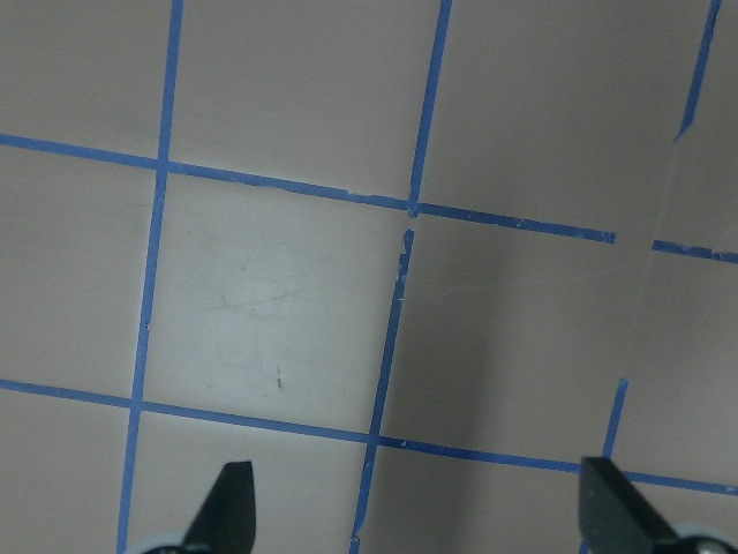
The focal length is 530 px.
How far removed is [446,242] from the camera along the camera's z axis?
1.691 feet

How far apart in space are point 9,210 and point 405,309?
0.390 m

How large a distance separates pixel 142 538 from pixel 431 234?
1.427 ft

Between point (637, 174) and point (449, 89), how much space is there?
19.7 centimetres

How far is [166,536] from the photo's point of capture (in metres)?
0.556

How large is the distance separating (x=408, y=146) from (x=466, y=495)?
0.359 m

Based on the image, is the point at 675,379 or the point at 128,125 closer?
the point at 128,125

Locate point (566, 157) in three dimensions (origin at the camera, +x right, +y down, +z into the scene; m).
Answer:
(0.182, -0.112, 0.504)

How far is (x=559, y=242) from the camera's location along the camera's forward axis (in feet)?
1.693

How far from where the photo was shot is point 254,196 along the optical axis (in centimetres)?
50.7

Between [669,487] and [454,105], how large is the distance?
1.473 feet

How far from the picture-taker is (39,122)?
1.624 feet

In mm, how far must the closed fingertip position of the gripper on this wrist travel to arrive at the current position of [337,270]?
366

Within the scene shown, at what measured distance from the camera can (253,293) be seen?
0.521 metres

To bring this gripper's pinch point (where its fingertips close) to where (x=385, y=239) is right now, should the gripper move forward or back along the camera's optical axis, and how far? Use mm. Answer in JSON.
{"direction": "forward", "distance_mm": 354}

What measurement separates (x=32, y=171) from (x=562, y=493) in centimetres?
61.3

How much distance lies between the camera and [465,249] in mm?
516

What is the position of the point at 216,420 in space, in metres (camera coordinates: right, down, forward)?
(-0.160, 0.146, 0.540)

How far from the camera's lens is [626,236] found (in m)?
0.516

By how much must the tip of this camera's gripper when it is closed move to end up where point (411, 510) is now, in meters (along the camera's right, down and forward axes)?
(0.027, 0.186, 0.395)

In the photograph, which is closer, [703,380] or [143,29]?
[143,29]

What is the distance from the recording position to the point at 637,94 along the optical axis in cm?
49.6

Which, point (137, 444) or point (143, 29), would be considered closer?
point (143, 29)

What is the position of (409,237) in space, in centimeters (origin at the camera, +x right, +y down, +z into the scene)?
(3.4, -3.8, 51.4)

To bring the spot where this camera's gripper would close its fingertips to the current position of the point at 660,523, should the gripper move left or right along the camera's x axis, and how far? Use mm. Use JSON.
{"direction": "right", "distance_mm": 48}
